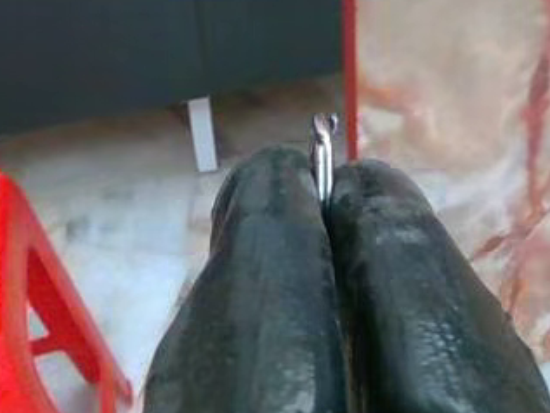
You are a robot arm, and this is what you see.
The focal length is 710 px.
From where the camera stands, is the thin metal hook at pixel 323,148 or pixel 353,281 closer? pixel 353,281
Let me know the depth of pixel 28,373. 57.6 cm
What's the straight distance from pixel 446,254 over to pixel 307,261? 1.4 cm
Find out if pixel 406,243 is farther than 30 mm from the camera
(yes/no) yes
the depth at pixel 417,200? 8.0 cm
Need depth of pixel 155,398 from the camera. 6.2 cm
